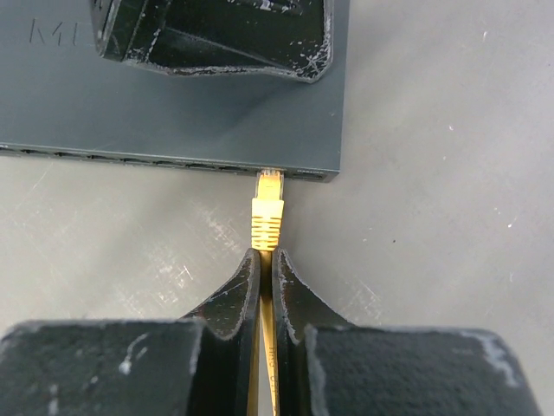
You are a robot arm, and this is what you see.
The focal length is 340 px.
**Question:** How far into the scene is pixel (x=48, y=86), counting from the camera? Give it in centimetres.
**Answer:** ~13.9 cm

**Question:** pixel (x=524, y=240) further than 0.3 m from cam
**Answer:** No

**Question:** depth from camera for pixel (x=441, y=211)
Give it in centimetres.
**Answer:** ~16.2 cm

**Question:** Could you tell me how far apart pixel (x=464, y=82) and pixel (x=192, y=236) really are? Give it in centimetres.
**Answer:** ~15.4 cm

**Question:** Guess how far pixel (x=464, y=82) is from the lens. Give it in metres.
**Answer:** ~0.168 m

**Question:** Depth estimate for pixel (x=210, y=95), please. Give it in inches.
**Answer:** ~5.5 in

